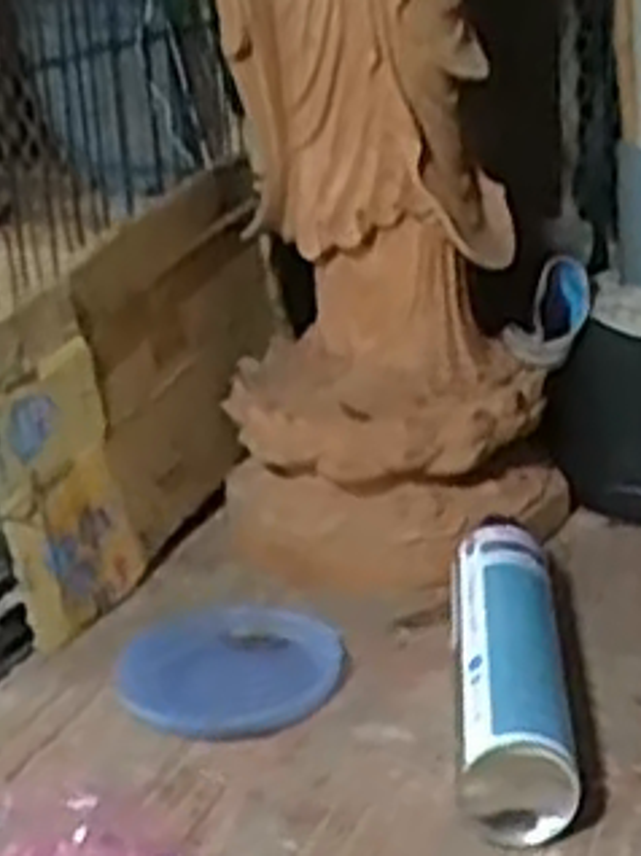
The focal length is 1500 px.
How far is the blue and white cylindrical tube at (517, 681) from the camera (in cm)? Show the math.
Endpoints: (496, 515), (525, 847)
True size: about 19.9 cm
Size in the image = sqrt((525 - 496)^2 + (847 - 515)^2) = 333 px
Distance from the camera = focal length * true size / size in the image = 1500 * 19.9 / 333 = 89.6 cm
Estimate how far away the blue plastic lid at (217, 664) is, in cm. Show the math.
Endpoints: (115, 681), (347, 662)
True size: about 14.5 cm
Size in the image = sqrt((347 - 115)^2 + (681 - 662)^2) = 233 px
Distance from the camera = focal length * true size / size in the image = 1500 * 14.5 / 233 = 93.3 cm
